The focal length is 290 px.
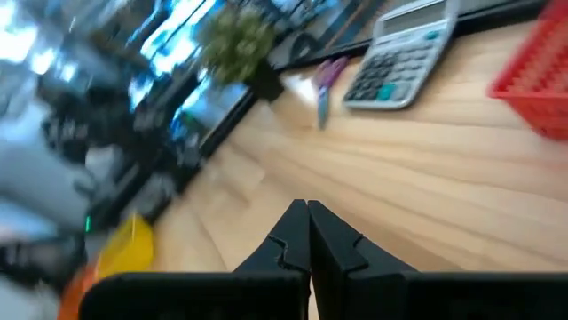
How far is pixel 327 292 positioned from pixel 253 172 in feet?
1.360

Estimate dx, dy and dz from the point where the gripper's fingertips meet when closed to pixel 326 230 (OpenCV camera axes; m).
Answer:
(0.002, 0.000, -0.030)

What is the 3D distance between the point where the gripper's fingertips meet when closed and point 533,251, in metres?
0.148

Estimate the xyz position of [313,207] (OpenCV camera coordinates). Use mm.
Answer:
(11, 15, 98)

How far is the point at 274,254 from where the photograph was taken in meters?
0.065

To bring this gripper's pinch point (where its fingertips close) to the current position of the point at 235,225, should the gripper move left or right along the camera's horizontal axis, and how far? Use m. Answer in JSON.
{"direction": "left", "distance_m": 0.077}

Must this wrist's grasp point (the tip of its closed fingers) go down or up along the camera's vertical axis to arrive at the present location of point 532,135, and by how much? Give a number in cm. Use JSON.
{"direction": "up", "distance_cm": 3.8}

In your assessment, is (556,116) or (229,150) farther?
(229,150)

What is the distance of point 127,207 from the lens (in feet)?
3.322

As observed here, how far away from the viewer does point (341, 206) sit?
292mm

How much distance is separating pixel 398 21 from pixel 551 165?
10.36 inches

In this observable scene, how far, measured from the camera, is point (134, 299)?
35 millimetres

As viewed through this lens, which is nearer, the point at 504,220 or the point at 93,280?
the point at 504,220

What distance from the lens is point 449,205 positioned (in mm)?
214

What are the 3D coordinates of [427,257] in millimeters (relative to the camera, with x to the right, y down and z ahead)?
(103, 67, 202)

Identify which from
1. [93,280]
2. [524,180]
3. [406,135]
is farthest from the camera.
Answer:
[93,280]

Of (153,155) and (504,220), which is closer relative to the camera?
(504,220)

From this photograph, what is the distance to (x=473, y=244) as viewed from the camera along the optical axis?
187 millimetres

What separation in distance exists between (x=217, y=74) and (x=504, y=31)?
450 millimetres

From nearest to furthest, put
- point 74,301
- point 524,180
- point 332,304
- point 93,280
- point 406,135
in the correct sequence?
point 332,304
point 524,180
point 406,135
point 93,280
point 74,301

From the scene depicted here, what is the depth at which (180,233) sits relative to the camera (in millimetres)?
539

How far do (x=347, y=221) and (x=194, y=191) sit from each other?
17.15 inches

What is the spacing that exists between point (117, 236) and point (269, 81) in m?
0.496

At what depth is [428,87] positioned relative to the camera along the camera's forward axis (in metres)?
0.314

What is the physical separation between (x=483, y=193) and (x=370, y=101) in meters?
0.179

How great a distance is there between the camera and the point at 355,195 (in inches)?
11.34

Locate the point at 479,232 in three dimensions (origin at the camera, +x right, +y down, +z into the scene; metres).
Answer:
(0.131, 0.047, 0.189)
